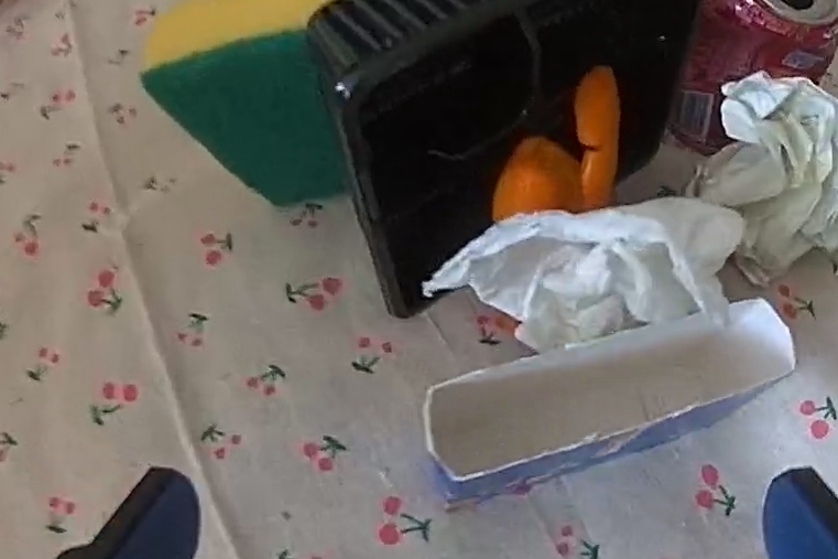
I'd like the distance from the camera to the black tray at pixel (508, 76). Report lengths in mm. 168 millimeters
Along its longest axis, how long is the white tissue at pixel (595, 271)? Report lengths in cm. 6.1 centimeters
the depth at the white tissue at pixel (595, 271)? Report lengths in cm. 14.0 centimeters
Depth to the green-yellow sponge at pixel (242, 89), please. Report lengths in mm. 167 millimeters
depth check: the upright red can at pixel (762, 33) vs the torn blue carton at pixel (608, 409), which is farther The upright red can
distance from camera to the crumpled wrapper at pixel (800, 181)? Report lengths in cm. 19.6 centimeters
